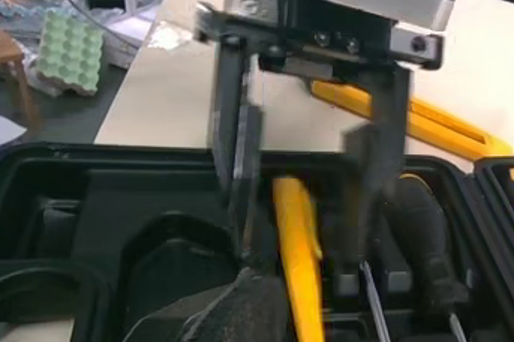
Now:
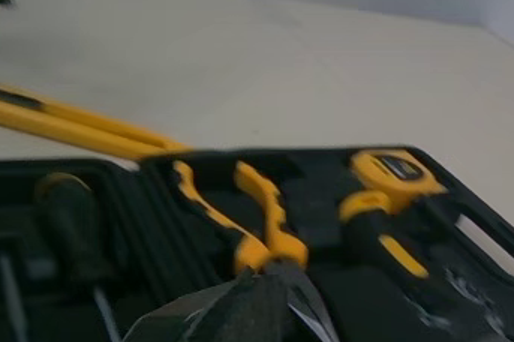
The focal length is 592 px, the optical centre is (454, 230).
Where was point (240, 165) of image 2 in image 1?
out of view
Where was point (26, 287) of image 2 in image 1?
[384, 299]
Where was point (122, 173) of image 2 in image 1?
[462, 177]
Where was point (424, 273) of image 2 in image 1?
out of view
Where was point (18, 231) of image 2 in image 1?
[375, 235]
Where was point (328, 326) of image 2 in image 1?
out of view
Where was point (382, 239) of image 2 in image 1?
out of view
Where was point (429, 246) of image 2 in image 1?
out of view
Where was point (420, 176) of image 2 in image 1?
out of view
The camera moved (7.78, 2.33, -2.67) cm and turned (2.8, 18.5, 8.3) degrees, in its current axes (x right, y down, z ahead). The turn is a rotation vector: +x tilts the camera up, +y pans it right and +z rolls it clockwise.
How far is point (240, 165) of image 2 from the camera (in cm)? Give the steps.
Same point in image 1: out of view, so can't triangulate
Estimated depth: about 33.5 cm
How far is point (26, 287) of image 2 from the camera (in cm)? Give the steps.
Same point in image 1: (384, 299)
Lens distortion: small
With the camera's turn undone = (384, 299) rotated by (-2.8, -18.5, -8.3) degrees = (189, 362)
Shift in x = 189 - 26 = 163 px
Pixels from centre = 189 - 454 = -265 px
Depth = (focal length * move right - pixels from centre * move ahead) / shift = (592 * 7.78 - (-265) * (-2.67)) / 163 = (4605.76 - 707.55) / 163 = 3898.21 / 163 = 23.9 cm
